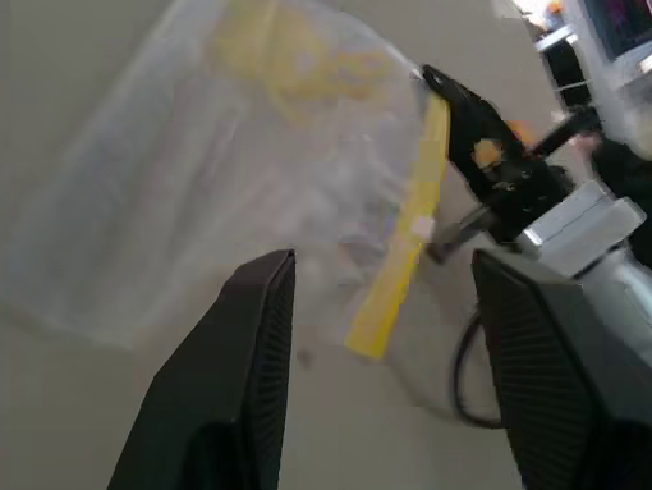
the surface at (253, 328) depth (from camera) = 7.1 centimetres
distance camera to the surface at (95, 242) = 16.7 centimetres
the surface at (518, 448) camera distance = 8.1 centimetres
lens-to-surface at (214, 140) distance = 21.5 centimetres
